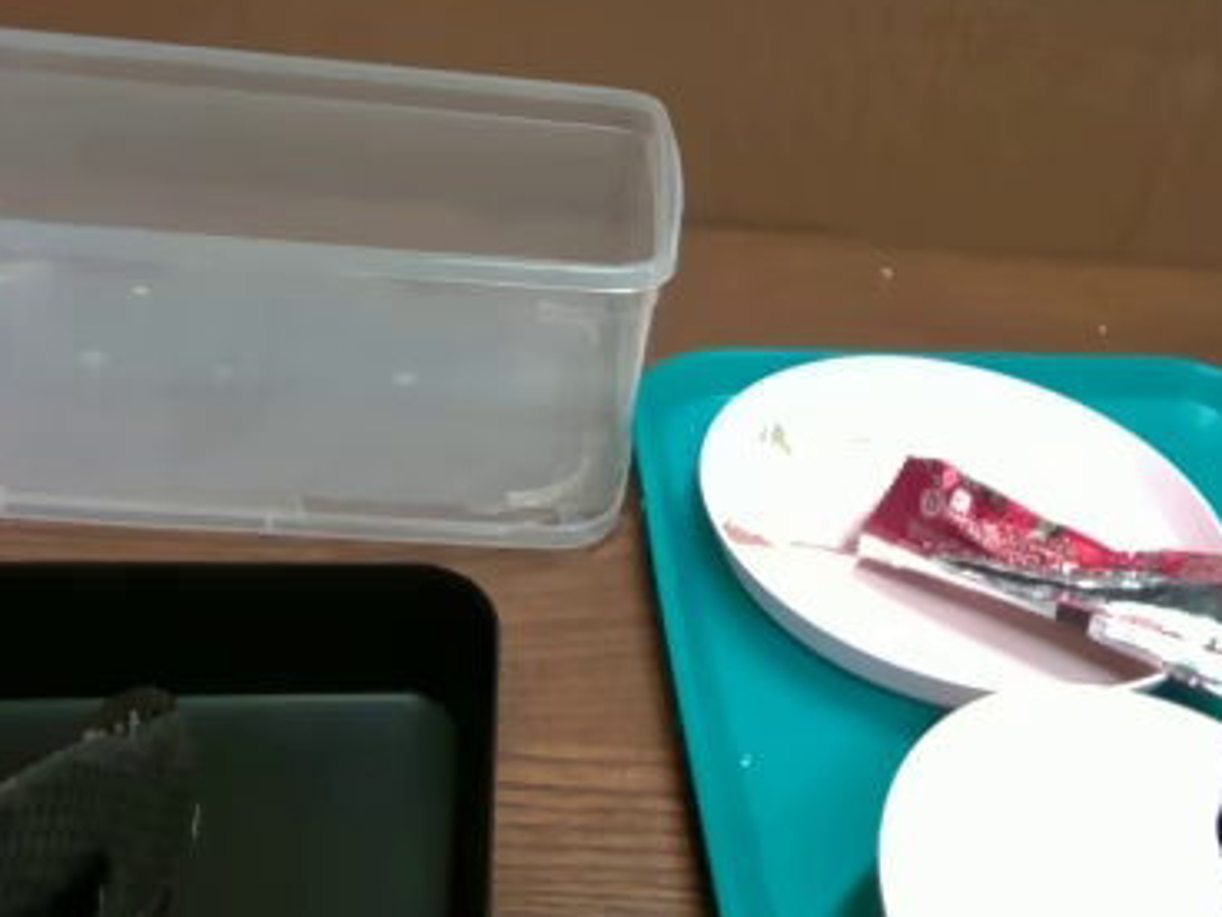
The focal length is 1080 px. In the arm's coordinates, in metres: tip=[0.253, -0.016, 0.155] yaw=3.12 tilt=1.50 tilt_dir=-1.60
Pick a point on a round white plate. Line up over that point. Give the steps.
Round white plate: at (811, 443)
Spot straight below the gripper: below the image
Gap right in the image: about 0.059 m
Gap up in the image: about 0.280 m
Image right, in the arm's axes = (cos(yaw), sin(yaw)) = (cos(3.12), sin(3.12)) = (-1.000, 0.022)
Image up, in the arm's axes = (-sin(yaw), cos(yaw)) = (-0.022, -1.000)
Move = gap right * image right + gap up * image up = 0.059 * (-1.000, 0.022) + 0.280 * (-0.022, -1.000) = (-0.065, -0.279) m
New position = tip + move = (0.253, -0.016) + (-0.065, -0.279) = (0.188, -0.295) m
Distance to move = sqrt((-0.065)^2 + (-0.279)^2) = 0.286 m
Already lined up (within 0.02 m)? 0.286 >= 0.02, so no
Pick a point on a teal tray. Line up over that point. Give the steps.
Teal tray: at (801, 735)
Spot straight below the gripper: below the image
Gap right in the image: about 0.048 m
Gap up in the image: about 0.146 m
Image right, in the arm's axes = (cos(yaw), sin(yaw)) = (cos(3.12), sin(3.12)) = (-1.000, 0.022)
Image up, in the arm's axes = (-sin(yaw), cos(yaw)) = (-0.022, -1.000)
Move = gap right * image right + gap up * image up = 0.048 * (-1.000, 0.022) + 0.146 * (-0.022, -1.000) = (-0.051, -0.145) m
New position = tip + move = (0.253, -0.016) + (-0.051, -0.145) = (0.202, -0.161) m
Distance to move = sqrt((-0.051)^2 + (-0.145)^2) = 0.154 m
Already lined up (within 0.02 m)? 0.154 >= 0.02, so no
